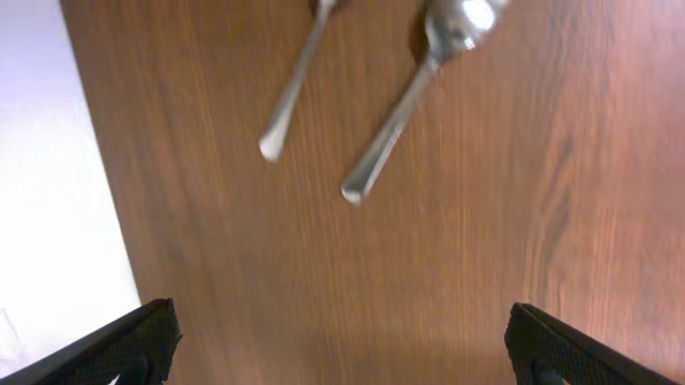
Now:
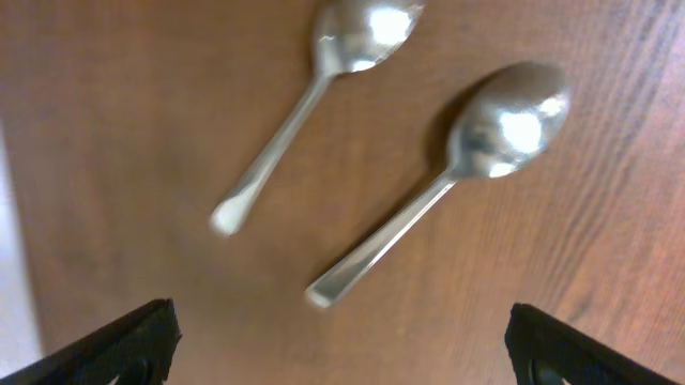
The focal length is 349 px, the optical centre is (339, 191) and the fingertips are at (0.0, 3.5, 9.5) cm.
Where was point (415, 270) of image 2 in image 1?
[423, 149]
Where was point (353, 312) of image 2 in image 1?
[380, 200]
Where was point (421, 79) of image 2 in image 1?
out of view
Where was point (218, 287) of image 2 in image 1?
[272, 207]
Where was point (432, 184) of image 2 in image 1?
[421, 70]
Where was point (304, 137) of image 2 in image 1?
[317, 62]
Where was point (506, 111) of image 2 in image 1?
out of view
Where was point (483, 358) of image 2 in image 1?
[494, 215]
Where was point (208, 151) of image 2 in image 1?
[247, 94]
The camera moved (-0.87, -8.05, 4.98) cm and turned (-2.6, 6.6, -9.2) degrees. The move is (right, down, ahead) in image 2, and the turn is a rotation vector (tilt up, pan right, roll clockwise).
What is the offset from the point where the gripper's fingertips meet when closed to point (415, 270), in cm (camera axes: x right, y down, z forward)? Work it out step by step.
In image 1: (423, 149)
Lens distortion: small
Corrected for the turn = (423, 149) rotated by (2.6, -6.6, 9.2) degrees = (389, 145)
Disparity in y = 145 - 270 = -125 px
Pixels from centre = 145 - 191 = -46 px
Depth = (focal length · move down - pixels from centre · move ahead) / disparity = (349 · (-8.05) - (-46) · 4.98) / (-125) = (-2809.45 - (-229.08)) / (-125) = -2580.37 / (-125) = 20.6 cm
Right of the camera = (x - centre x) · depth / focal length = (415 - 339) · 20.6 / 349 = 4.5 cm
Down from the camera = (y - centre y) · depth / focal length = (270 - 191) · 20.6 / 349 = 4.7 cm
Offset = (right, down, depth) - fingertips = (4.5, 4.7, 20.6) - (0.0, 3.5, 9.5) = (4.5, 1.2, 11.1) cm
Between the fingers? no
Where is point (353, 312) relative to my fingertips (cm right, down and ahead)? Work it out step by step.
In image 1: (380, 200)
Lens distortion: small
Corrected for the turn = (380, 200) rotated by (2.6, -6.6, 9.2) degrees = (339, 187)
Disparity in y = 187 - 312 = -125 px
Pixels from centre = 187 - 191 = -4 px
Depth = (focal length · move down - pixels from centre · move ahead) / disparity = (349 · (-8.05) - (-4) · 4.98) / (-125) = (-2809.45 - (-19.92)) / (-125) = -2789.53 / (-125) = 22.3 cm
Right of the camera = (x - centre x) · depth / focal length = (353 - 339) · 22.3 / 349 = 0.9 cm
Down from the camera = (y - centre y) · depth / focal length = (312 - 191) · 22.3 / 349 = 7.7 cm
Offset = (right, down, depth) - fingertips = (0.9, 7.7, 22.3) - (0.0, 3.5, 9.5) = (0.9, 4.2, 12.8) cm
Between the fingers? no
